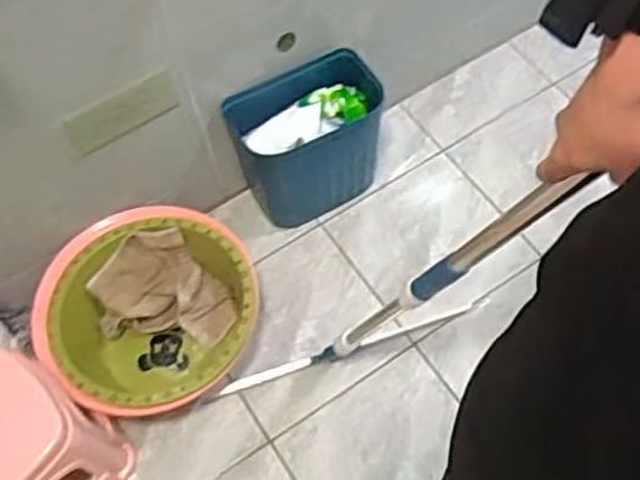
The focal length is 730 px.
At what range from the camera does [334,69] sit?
1.262 meters

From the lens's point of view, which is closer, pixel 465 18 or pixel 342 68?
pixel 342 68

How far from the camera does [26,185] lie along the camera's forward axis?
3.695 feet

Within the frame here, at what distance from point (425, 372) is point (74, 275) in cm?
61.1

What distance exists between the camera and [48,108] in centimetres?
106.7

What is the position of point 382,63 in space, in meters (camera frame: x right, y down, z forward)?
(0.120, -0.336, 1.385)

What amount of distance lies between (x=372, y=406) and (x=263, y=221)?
1.366 ft

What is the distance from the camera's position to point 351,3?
124.0 centimetres

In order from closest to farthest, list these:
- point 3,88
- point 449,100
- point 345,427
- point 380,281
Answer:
point 3,88
point 345,427
point 380,281
point 449,100

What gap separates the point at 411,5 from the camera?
1.331 metres

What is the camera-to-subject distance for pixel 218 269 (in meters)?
1.327

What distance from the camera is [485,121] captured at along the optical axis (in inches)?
58.44

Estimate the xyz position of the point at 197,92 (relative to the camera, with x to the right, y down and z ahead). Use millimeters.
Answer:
(-202, -244, 1214)

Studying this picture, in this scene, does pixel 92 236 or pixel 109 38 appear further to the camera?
pixel 92 236

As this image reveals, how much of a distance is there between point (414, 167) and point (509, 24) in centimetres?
38.6

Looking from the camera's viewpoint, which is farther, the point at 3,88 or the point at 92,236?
the point at 92,236

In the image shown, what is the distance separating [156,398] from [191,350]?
6.65 inches

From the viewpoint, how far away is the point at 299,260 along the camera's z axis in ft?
4.485

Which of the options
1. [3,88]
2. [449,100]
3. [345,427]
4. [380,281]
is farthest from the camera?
[449,100]

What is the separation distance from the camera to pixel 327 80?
1.265 meters

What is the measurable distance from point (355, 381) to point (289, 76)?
531 mm

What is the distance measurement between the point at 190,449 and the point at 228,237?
356 millimetres

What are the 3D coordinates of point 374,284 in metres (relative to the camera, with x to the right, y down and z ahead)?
(0.100, 0.082, 1.332)
